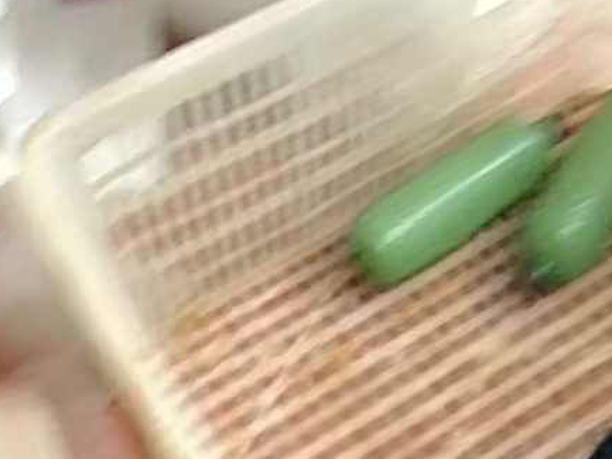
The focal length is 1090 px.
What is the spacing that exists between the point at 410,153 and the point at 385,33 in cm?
15.6

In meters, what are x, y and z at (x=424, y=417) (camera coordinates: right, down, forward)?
(0.101, 0.160, 0.926)

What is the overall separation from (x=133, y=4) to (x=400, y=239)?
1.374 feet

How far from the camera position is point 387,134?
0.960m

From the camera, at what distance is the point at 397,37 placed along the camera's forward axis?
2.911 feet

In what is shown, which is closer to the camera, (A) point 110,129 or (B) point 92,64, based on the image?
(A) point 110,129

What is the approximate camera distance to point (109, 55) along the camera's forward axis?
45.23 inches

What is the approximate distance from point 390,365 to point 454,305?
3.28 inches

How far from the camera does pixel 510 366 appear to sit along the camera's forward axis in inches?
37.24

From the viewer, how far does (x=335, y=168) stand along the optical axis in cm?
94.9

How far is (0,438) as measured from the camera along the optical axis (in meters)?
0.947

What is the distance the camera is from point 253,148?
0.864 metres

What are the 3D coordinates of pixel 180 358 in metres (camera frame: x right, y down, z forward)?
(-0.113, 0.116, 0.978)

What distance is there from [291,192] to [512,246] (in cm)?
22.1

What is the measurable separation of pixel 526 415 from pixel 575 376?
6.1cm

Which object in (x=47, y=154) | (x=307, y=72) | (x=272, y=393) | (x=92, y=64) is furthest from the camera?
(x=92, y=64)

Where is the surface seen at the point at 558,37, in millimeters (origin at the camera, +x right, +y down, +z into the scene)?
(233, -177, 1012)

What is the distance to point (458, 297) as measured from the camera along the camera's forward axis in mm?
990

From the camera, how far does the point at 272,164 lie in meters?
0.895

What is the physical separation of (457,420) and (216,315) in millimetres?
236

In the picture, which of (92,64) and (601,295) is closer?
(601,295)

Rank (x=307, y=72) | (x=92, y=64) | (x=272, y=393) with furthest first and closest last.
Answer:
(x=92, y=64)
(x=272, y=393)
(x=307, y=72)
